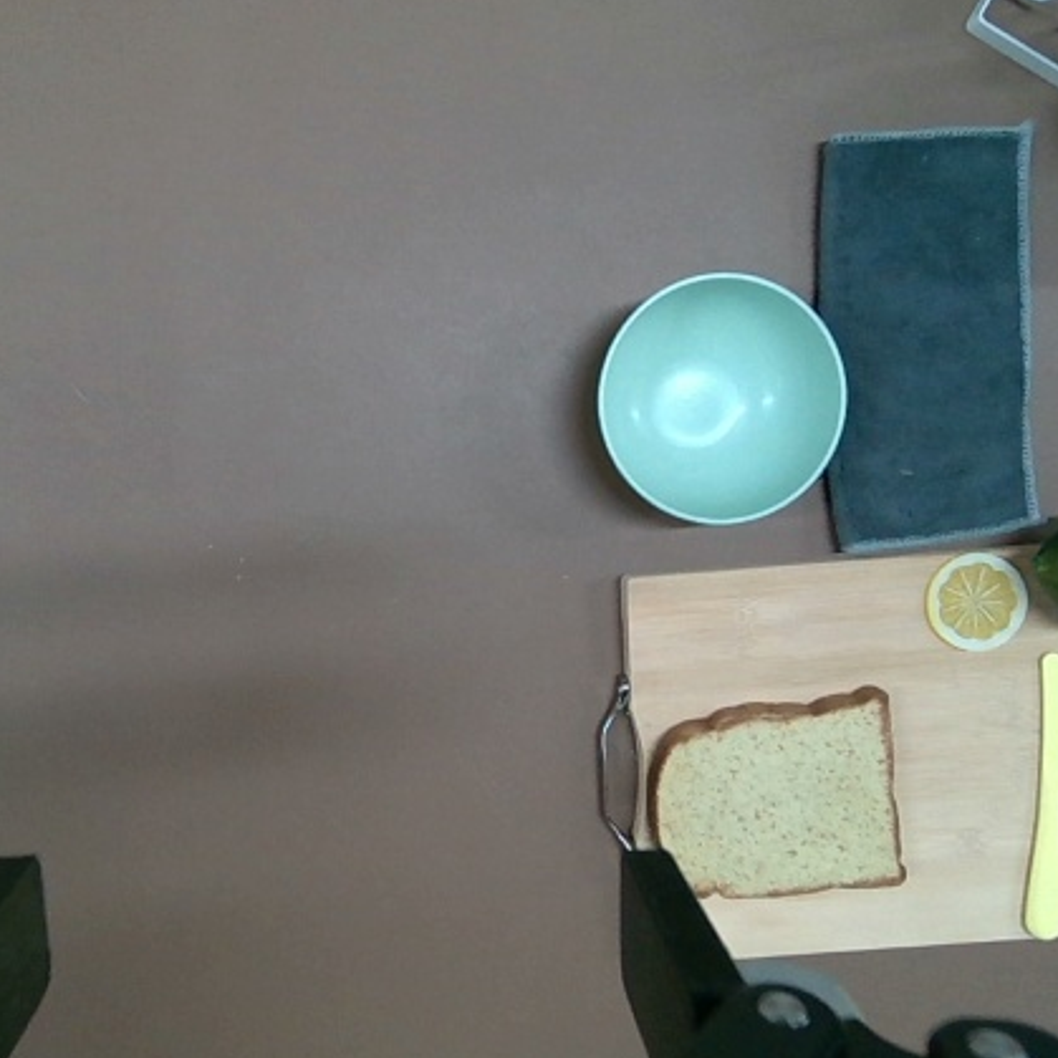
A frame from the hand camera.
Suppose someone pokes the cutting board at column 715, row 640 so it slides left in the picture; does it go toward the centre or away from the centre of the frame? -> toward the centre
Would the cutting board at column 715, row 640 appear on the left or right if this photo were shown mirrored? -> left
